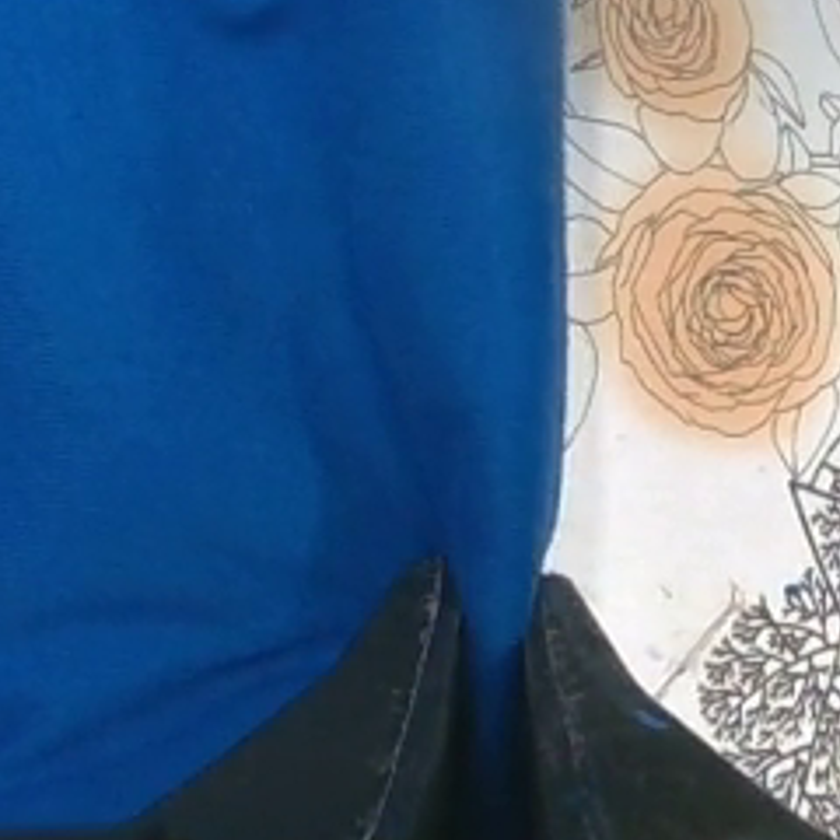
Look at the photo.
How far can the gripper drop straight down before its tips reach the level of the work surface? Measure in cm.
Roughly 3.7 cm.
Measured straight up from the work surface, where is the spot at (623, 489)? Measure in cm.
Roughly 0.0 cm.
